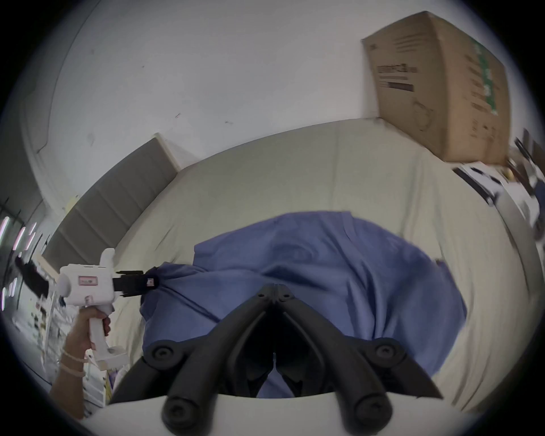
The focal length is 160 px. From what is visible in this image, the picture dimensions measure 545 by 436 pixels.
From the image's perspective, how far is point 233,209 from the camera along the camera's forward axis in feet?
1.416

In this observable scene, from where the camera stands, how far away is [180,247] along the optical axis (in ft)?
1.288

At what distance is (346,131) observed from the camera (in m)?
0.616

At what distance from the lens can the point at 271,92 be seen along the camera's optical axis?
2.428 ft

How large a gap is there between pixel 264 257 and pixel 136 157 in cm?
113.3

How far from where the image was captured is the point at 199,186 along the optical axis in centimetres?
66.1

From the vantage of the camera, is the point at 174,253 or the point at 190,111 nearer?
the point at 174,253

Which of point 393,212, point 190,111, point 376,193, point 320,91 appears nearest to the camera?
point 393,212

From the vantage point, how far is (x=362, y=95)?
64.9 centimetres

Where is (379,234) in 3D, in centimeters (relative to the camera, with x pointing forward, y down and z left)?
(22.0, 2.5, -16.9)

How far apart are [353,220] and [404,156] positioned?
0.342 meters

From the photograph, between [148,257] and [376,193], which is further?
[148,257]

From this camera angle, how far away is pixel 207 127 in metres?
0.926

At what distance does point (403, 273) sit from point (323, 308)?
124 millimetres

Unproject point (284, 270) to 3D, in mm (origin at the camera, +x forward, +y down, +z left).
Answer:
(232, 77, -19)

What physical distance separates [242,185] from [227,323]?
1.584 feet

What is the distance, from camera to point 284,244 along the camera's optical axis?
27.3 cm

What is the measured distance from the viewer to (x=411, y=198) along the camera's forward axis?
255 millimetres

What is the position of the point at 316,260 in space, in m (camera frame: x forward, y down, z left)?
(0.233, 0.063, -0.066)

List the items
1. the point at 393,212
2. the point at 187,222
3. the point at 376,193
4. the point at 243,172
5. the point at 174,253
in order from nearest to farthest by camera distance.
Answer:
1. the point at 393,212
2. the point at 376,193
3. the point at 174,253
4. the point at 187,222
5. the point at 243,172

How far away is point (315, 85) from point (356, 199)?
784 millimetres

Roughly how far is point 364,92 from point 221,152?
0.988m

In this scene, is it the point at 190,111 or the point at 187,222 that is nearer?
the point at 187,222
